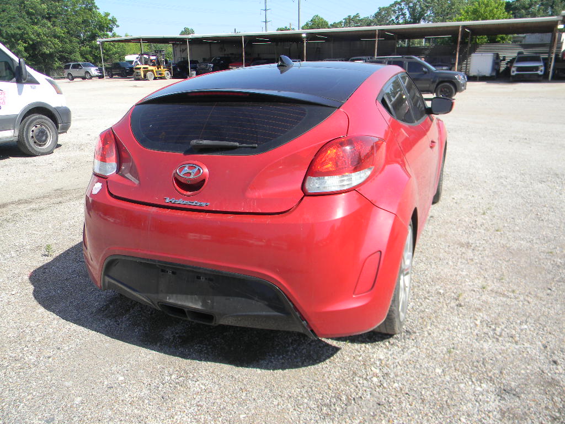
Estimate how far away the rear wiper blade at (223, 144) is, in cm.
199.7
